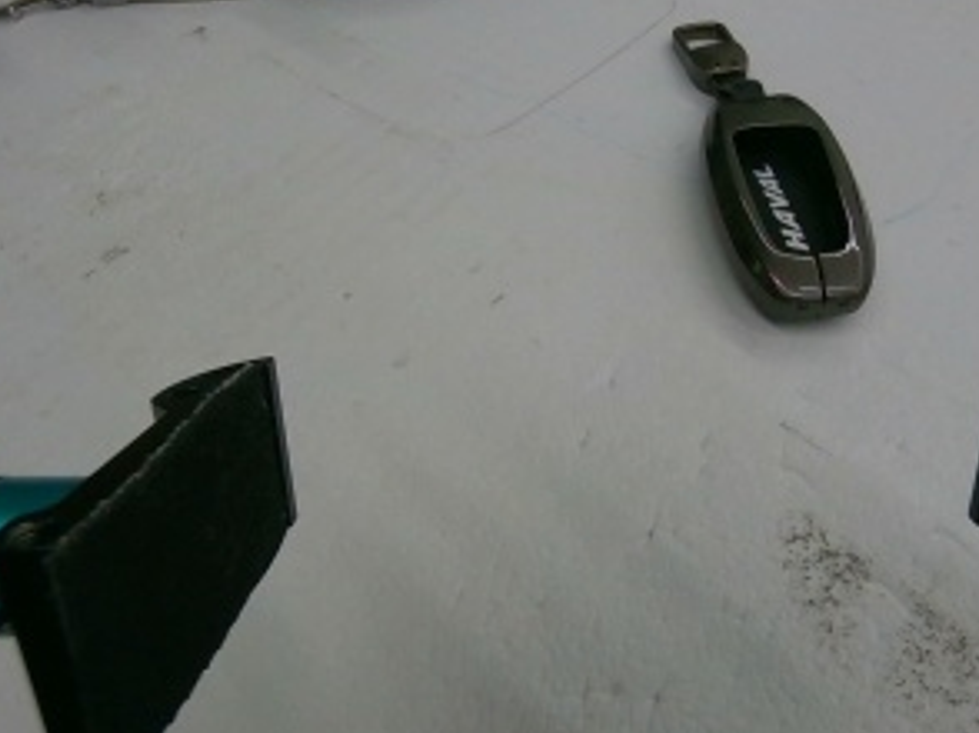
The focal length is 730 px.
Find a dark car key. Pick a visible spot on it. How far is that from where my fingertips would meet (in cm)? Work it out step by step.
Where the fingertips would meet: at (609, 397), depth ≈ 11.2 cm
Dark car key: at (794, 221), depth ≈ 19.7 cm
Ahead = object depth - fingertip depth = 19.7 - 11.2 = 8.5 cm
Right of the fingertips ≈ 5.7 cm
Down from the fingertips ≈ -4.3 cm
Total distance = √(ahead² + right² + down²) = √(8.5² + 5.7² + (-4.3)²) = 11.1 cm
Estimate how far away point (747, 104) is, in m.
0.226
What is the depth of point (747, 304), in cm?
19.6
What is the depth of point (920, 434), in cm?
16.7
